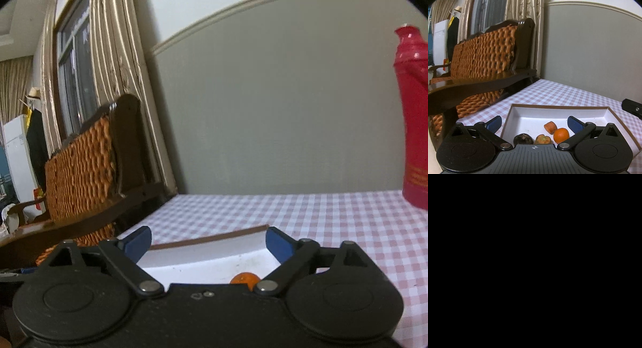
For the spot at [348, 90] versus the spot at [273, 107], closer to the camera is the spot at [348, 90].
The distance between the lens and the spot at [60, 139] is 144.9 centimeters.
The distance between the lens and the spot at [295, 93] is 42.3 centimeters.
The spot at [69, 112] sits 151.7 centimeters from the camera.
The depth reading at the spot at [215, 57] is 50.3 centimeters.
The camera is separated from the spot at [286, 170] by 50.2 centimeters.
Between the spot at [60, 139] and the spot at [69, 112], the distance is 29.8 centimeters.
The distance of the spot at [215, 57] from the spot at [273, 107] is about 22.9 centimeters.
